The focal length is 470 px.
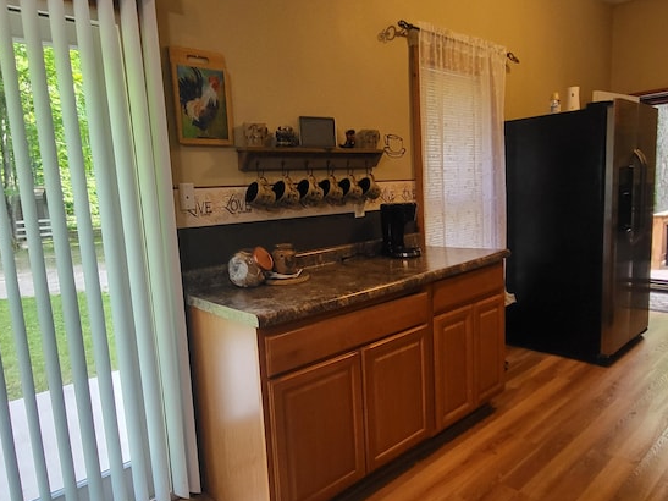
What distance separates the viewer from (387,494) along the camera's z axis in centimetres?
191

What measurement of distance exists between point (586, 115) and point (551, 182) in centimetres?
46

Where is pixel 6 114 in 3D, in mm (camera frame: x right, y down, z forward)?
(-1016, -423, 1474)

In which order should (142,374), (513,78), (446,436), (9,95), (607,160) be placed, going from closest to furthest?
(9,95) → (142,374) → (446,436) → (607,160) → (513,78)

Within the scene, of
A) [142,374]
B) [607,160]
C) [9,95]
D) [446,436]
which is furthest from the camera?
[607,160]

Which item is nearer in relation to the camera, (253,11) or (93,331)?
(93,331)

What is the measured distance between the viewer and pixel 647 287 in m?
3.45

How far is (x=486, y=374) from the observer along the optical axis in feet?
7.85

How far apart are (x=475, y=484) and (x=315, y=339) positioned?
97 cm

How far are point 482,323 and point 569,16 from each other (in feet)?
10.1

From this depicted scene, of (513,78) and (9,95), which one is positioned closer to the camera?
(9,95)

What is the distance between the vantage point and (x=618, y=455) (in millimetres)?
2074

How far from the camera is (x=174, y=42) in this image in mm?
1825

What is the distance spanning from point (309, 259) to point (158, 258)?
754 mm

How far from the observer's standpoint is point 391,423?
1921 mm

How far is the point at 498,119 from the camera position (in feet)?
10.5

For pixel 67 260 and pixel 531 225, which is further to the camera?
pixel 531 225

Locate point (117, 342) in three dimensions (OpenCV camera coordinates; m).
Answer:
(-0.78, 0.33, 1.71)

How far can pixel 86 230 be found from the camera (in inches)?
63.4

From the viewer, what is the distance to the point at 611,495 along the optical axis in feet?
5.95

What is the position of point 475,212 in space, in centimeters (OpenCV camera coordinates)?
(95, -26, 317)

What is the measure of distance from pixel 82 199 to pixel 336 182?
1154 mm

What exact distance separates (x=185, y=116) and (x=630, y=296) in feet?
10.1
